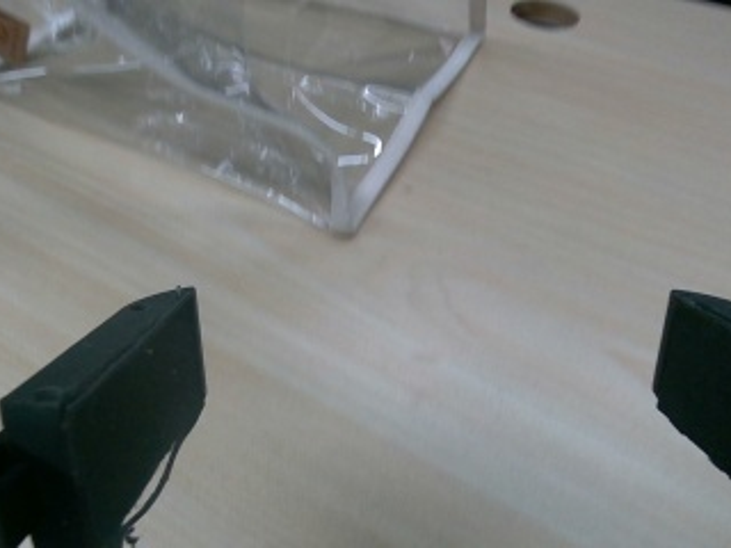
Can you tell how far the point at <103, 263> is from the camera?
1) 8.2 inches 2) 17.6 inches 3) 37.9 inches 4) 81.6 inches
1
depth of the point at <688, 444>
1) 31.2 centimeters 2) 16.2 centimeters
2
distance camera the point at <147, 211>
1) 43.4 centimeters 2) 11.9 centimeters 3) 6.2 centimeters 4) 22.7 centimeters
4
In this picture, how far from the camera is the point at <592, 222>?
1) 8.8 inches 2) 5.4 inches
1
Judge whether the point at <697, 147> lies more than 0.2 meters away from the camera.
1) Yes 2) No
1
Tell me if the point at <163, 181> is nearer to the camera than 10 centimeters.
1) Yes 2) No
2
